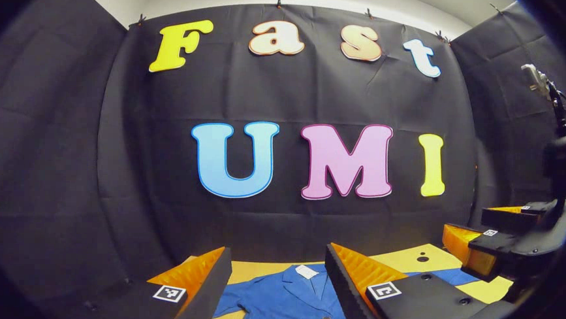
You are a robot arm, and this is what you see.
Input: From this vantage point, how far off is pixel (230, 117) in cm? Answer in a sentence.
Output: The distance from the camera to pixel (230, 117) is 76.9 cm.
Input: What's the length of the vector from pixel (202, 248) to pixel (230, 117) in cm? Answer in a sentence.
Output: The estimated distance from pixel (230, 117) to pixel (202, 248) is 62.0 cm.
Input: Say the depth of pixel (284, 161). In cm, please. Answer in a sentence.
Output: Judging by eye, pixel (284, 161) is 78.0 cm from the camera.
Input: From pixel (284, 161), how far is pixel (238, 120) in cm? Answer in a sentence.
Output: A string stretched from pixel (284, 161) to pixel (238, 120) would measure 24.8 cm.
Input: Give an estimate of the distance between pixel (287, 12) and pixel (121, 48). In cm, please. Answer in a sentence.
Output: From pixel (287, 12) to pixel (121, 48) it is 90.0 cm.
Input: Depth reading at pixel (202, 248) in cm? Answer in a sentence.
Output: Judging by eye, pixel (202, 248) is 74.7 cm from the camera.
